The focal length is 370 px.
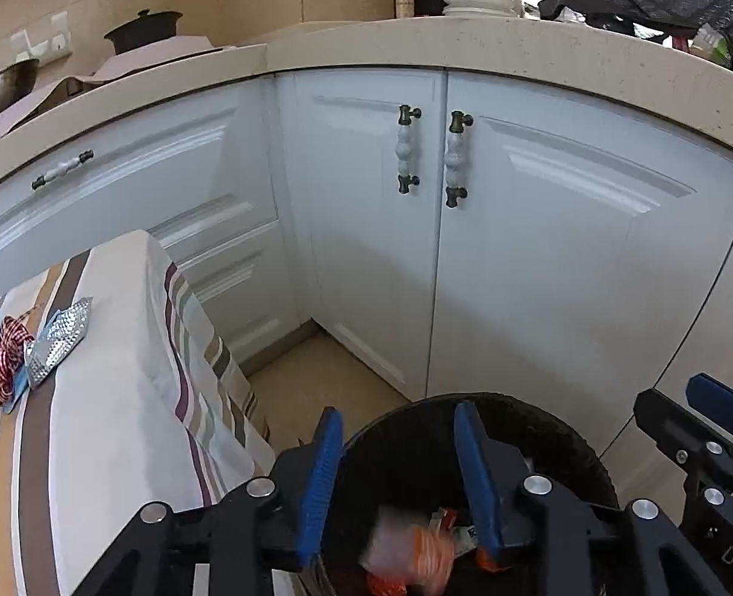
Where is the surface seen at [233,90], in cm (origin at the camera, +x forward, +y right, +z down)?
(56.8, -24.8, -38.0)

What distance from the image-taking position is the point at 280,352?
97.4cm

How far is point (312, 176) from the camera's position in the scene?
2.184 feet

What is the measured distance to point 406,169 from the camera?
44.4 centimetres

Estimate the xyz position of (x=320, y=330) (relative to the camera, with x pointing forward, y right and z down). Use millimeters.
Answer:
(1054, -133, 92)

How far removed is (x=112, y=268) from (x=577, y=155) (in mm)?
446

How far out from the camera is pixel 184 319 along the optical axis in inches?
14.28

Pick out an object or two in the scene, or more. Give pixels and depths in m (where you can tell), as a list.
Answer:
- red checked ribbon [1, 365]
- striped tablecloth [109, 401]: 0.160 m
- blurry white-and-orange wrapper [409, 552]
- white cabinets [512, 257]: 0.416 m

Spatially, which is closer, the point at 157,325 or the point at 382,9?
the point at 157,325

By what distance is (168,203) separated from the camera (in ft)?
1.950

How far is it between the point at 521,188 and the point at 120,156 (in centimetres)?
60.6

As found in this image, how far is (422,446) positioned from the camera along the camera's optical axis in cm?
36.5

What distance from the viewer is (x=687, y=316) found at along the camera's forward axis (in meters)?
0.262

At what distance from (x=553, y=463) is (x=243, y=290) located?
70.4cm

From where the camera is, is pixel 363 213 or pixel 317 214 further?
pixel 317 214

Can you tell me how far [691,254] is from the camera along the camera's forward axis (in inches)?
9.39

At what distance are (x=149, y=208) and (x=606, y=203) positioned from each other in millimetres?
683

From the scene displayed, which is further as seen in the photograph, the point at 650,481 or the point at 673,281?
the point at 650,481
